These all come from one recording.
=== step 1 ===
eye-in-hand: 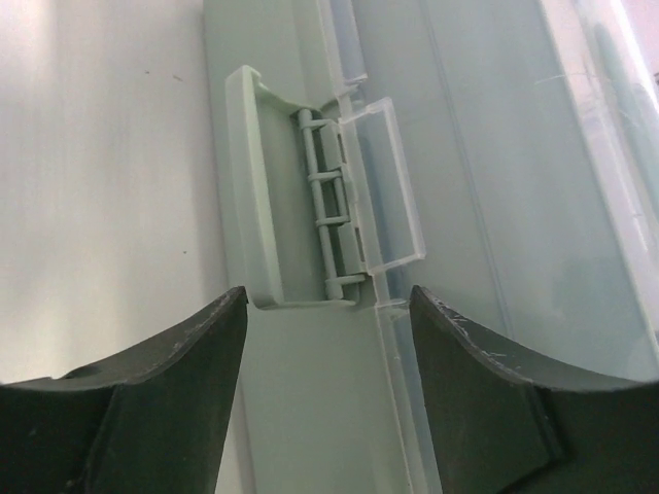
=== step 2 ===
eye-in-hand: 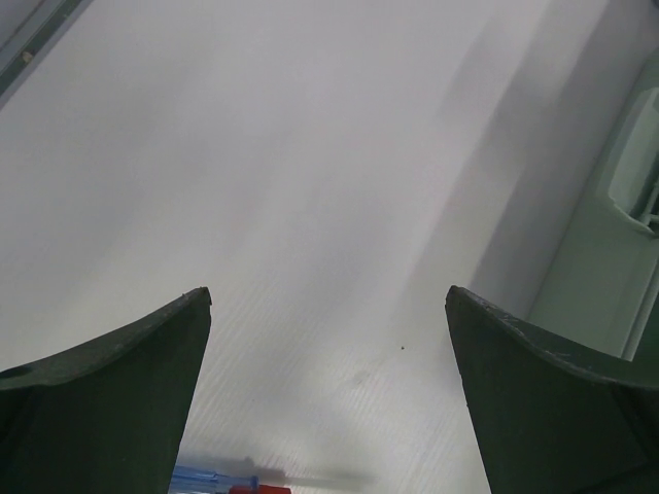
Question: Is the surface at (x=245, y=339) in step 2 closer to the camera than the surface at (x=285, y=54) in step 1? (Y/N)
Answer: N

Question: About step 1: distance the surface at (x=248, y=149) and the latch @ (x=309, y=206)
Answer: approx. 4.5 cm

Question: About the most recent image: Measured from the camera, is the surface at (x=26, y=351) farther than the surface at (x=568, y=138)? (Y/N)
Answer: N

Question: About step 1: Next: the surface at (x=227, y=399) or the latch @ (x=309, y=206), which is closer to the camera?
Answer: the surface at (x=227, y=399)

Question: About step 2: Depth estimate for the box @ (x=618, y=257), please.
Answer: approx. 28.1 cm

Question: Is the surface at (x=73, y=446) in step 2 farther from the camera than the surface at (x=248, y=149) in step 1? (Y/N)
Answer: N

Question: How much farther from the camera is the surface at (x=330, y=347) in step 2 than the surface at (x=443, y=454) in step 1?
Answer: 19.6 cm

